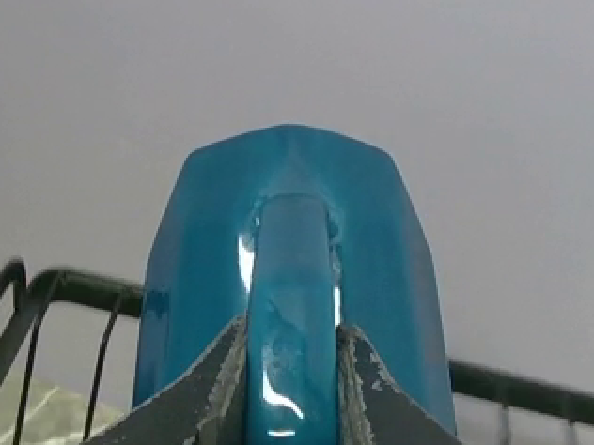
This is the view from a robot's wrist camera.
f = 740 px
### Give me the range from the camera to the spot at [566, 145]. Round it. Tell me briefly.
The distance between the lens and the spot at [566, 145] is 0.30 m.

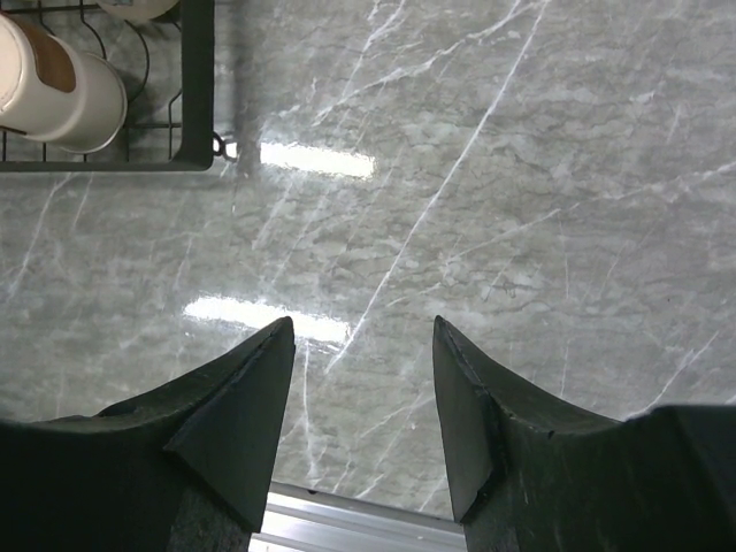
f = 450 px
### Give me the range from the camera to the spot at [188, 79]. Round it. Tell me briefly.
The distance between the lens and the spot at [188, 79] is 0.30 m.

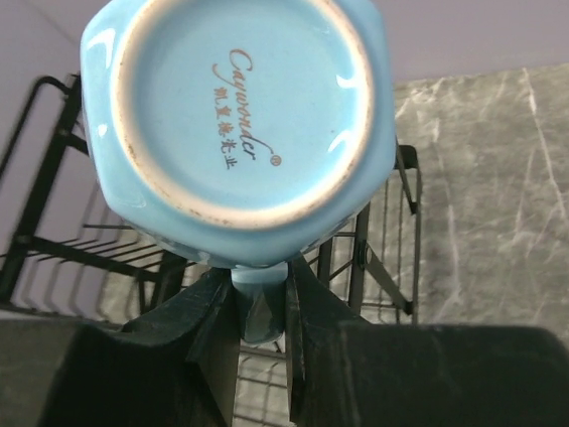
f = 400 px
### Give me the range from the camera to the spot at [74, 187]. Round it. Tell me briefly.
The distance between the lens and the spot at [74, 187] is 0.55 m.

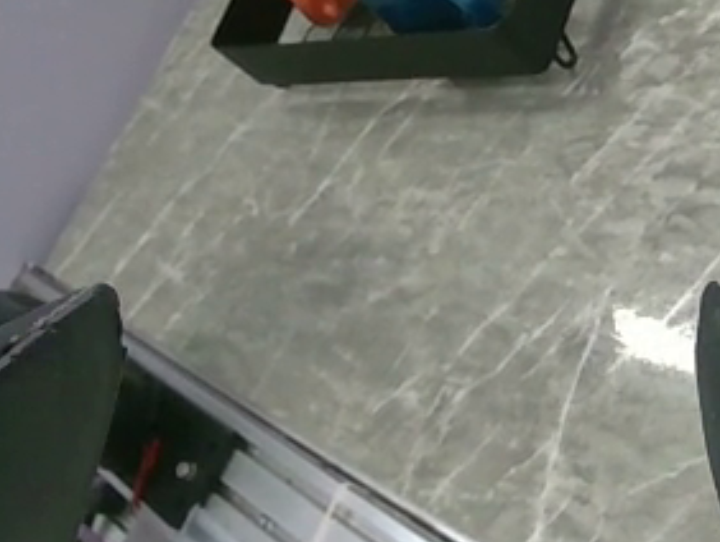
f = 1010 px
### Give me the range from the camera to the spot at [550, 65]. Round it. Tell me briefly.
The distance between the lens and the spot at [550, 65] is 0.58 m.

